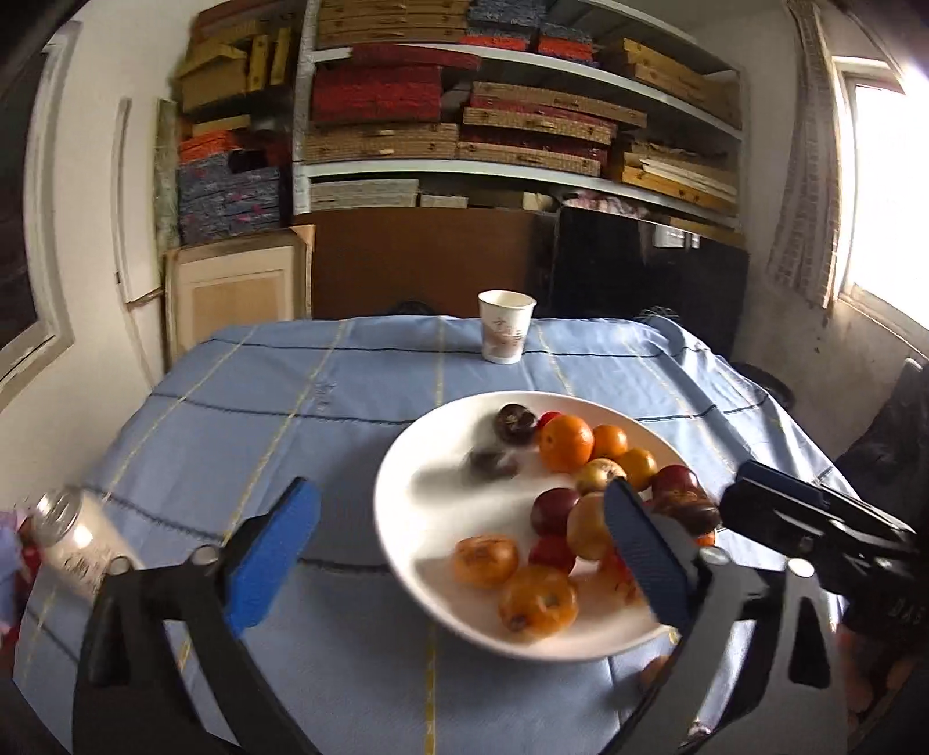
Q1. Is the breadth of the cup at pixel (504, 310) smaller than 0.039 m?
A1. No

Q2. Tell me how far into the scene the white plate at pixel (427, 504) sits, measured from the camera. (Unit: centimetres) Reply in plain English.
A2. In this image, the depth of the white plate at pixel (427, 504) is roughly 25.6 cm.

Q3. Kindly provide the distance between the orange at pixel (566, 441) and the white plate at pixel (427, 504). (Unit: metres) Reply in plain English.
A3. The 3D distance between the orange at pixel (566, 441) and the white plate at pixel (427, 504) comes to 0.118 m.

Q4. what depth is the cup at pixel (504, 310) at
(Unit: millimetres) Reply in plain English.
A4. Looking through the camera, the cup at pixel (504, 310) is about 434 mm away.

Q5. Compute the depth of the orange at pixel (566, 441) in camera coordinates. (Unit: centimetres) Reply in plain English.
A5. In camera coordinates, the orange at pixel (566, 441) has a depth of 27.3 cm.

